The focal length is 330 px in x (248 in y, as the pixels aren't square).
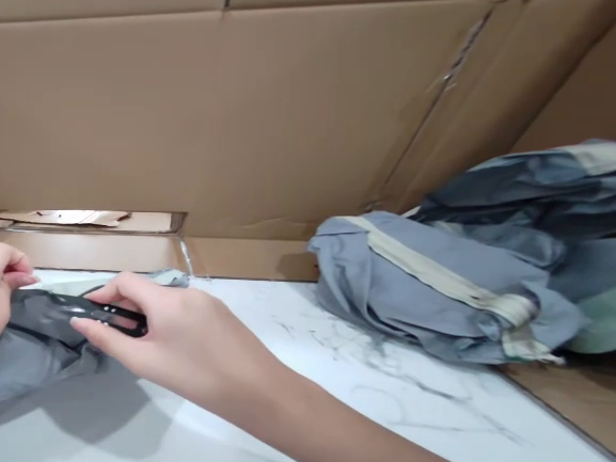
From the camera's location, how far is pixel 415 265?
0.567 metres

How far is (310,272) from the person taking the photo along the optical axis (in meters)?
0.629

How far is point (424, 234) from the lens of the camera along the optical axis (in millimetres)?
601

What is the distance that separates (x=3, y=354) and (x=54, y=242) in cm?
45.3

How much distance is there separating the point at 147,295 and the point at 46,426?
21.2 cm

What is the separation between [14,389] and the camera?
0.497 feet

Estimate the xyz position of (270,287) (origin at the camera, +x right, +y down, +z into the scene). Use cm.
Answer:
(-4.0, 11.0, 56.3)

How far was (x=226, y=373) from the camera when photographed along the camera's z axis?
16.6 centimetres

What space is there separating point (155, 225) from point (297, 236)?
0.272 meters

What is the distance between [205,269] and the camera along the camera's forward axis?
0.570 meters

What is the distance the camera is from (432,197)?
0.703 metres

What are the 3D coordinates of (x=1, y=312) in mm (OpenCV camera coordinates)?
(-161, 64, 146)

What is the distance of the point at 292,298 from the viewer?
54.1 centimetres

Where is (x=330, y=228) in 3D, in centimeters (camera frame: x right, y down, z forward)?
(2.9, -0.5, 59.5)

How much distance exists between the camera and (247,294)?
1.735 ft

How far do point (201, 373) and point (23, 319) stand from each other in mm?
139

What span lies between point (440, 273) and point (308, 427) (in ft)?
1.340
